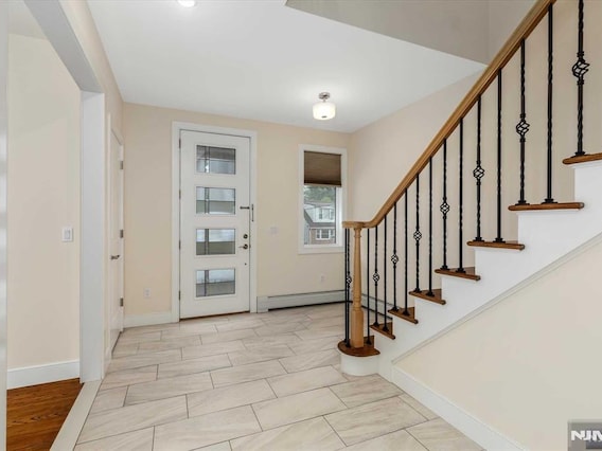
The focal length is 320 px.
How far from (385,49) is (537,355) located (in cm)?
239

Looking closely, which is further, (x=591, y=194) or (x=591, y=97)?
(x=591, y=97)

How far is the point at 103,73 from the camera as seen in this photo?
8.36 feet

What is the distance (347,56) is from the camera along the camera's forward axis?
8.96 ft

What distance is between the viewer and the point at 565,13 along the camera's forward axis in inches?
93.0

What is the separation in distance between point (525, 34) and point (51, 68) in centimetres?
322

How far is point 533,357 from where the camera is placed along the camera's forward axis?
1570 millimetres

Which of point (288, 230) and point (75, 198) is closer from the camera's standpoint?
point (75, 198)

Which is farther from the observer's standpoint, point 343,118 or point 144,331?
point 343,118

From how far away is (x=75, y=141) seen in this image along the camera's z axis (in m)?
2.47

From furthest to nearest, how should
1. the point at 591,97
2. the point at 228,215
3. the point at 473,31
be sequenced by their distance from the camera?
the point at 228,215 > the point at 473,31 > the point at 591,97

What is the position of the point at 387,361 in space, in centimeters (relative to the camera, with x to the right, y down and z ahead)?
(68, 107, 249)

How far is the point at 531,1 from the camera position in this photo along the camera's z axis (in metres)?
2.64

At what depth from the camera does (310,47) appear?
2585 mm

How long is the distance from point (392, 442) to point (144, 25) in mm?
3217

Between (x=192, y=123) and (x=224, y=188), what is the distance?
0.91 meters

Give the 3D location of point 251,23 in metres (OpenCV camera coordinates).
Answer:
(-0.36, -1.48, 2.30)

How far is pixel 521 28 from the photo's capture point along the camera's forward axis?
1.69 m

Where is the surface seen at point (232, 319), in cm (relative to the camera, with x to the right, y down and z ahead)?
(-88, 120, 403)

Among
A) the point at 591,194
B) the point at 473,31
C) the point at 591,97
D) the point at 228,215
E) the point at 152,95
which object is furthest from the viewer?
the point at 228,215

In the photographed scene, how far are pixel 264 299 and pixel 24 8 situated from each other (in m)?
3.63

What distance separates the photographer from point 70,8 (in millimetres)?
1714

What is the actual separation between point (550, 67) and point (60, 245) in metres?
3.33
